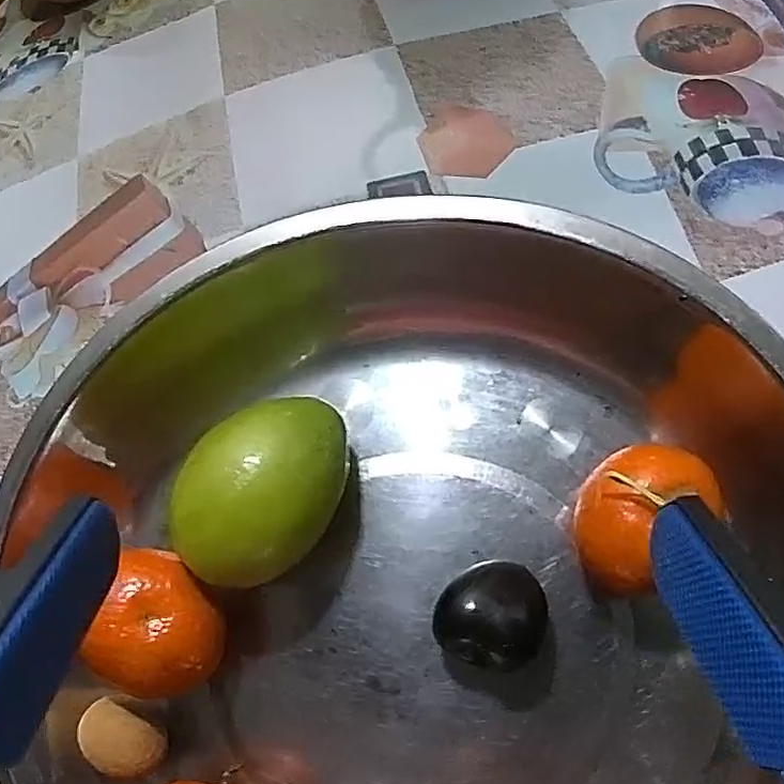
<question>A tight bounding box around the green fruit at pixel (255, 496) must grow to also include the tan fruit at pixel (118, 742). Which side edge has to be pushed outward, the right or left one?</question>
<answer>left</answer>
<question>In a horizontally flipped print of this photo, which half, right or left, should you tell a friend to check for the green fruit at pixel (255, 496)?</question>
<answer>right</answer>
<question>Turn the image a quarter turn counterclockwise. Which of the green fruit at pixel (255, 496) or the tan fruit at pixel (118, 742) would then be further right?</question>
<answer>the tan fruit</answer>
